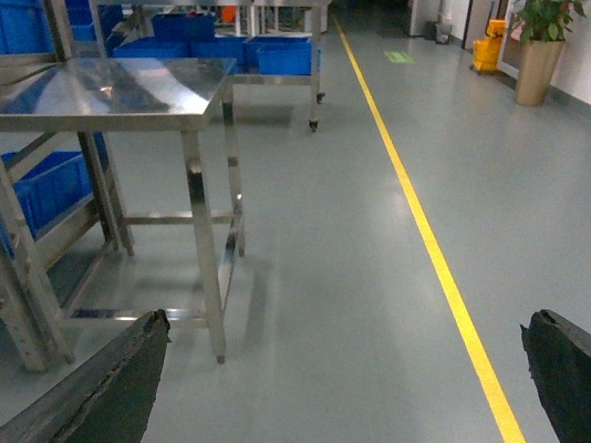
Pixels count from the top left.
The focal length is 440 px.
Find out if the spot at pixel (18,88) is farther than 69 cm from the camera Yes
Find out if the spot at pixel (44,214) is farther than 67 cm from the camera Yes
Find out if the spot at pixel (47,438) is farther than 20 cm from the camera No
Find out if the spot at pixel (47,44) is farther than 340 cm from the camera No
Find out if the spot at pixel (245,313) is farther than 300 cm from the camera No
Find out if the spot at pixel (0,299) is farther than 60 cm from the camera Yes
